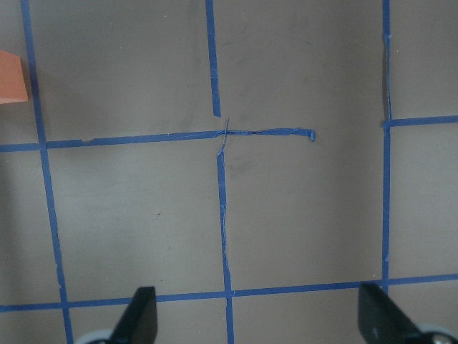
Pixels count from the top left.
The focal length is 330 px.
Input: How much lateral travel brings the tool tip in line with the orange block @ (13, 92)? Measure in cm. Answer in JSON. Count right as positive.
Output: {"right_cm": -28.5}
Input: What is the remaining forward travel for the fingers to reach the orange block @ (13, 92)? Measure in cm. Answer in JSON.
Output: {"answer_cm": 26.4}
